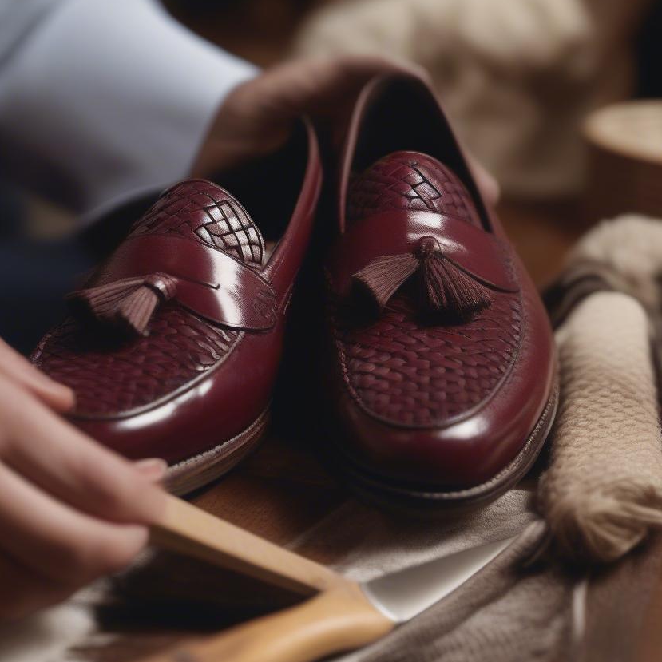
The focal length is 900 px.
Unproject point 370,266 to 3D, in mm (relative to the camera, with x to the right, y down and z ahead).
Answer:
(22, -36, 500)

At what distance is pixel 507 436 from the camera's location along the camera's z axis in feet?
1.48

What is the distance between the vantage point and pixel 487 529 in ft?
1.53

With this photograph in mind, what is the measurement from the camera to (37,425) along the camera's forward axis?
33 centimetres

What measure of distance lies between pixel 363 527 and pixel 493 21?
1103 mm

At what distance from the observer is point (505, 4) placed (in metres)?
1.40

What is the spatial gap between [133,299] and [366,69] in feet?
1.30

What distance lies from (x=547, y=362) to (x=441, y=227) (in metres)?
0.10

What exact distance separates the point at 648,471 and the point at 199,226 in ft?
0.89

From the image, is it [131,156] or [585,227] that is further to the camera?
[585,227]

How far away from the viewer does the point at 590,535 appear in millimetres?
418

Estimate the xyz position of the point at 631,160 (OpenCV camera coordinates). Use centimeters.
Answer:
(34, -19, 103)

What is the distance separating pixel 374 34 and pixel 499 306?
1.06 m

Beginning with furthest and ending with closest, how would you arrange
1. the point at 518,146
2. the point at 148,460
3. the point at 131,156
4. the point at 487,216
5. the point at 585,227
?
the point at 518,146, the point at 585,227, the point at 131,156, the point at 487,216, the point at 148,460

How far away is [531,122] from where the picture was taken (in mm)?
1449

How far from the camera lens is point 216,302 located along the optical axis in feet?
1.58

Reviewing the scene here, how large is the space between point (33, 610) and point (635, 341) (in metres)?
0.43

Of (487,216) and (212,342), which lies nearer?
(212,342)

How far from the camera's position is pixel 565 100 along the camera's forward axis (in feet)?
4.84

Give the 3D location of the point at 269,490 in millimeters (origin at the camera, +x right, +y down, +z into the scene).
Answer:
(-35, 91, 512)

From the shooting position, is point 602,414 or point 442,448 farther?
point 602,414

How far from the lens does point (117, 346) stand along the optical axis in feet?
1.51

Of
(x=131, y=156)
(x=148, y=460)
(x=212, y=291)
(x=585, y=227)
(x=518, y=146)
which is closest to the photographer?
(x=148, y=460)
